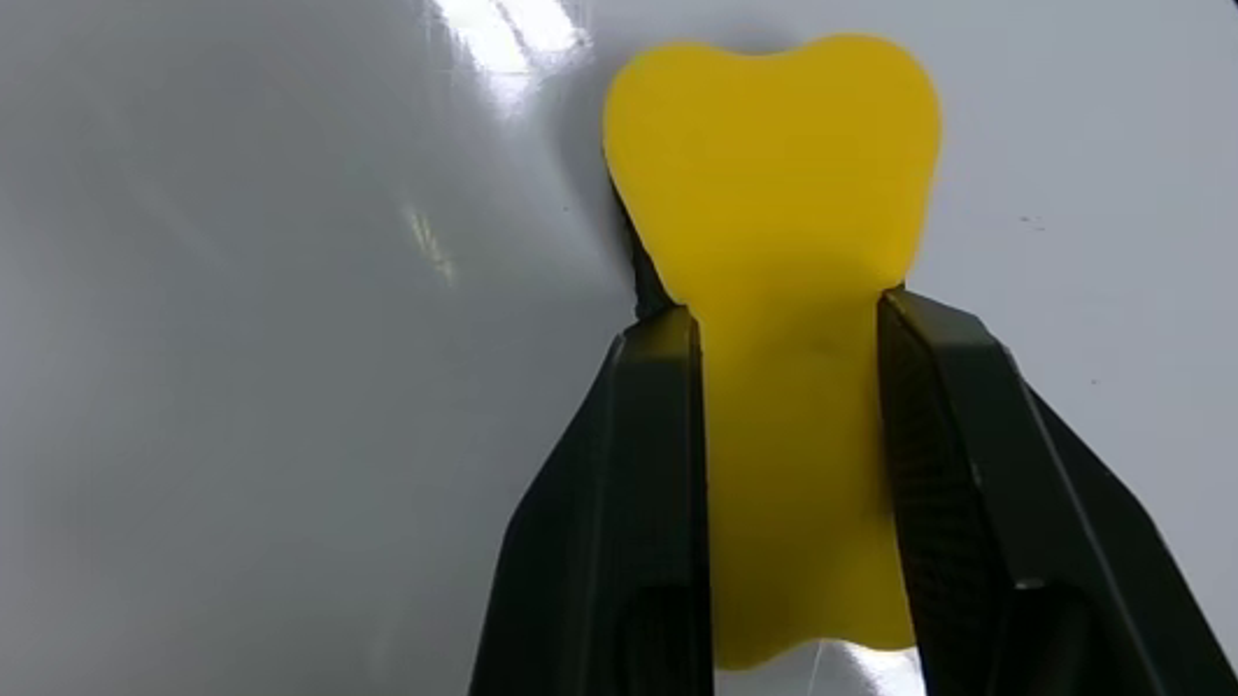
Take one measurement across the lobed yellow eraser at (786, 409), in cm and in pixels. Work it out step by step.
Actual span ≈ 6.2 cm
Endpoints: (767, 53), (800, 646)
Span in pixels = √((800 - 767)² + (646 - 53)²) = 594 px
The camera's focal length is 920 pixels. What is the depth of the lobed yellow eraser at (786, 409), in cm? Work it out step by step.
Depth = focal length × actual span / span in pixels = 920 × 6.2 / 594 = 9.6 cm
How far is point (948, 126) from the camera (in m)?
0.121
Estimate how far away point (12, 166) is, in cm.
10.2
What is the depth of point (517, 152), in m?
0.111
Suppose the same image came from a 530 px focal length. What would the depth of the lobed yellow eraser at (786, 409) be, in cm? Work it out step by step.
Depth = focal length × actual span / span in pixels = 530 × 6.2 / 594 = 5.5 cm
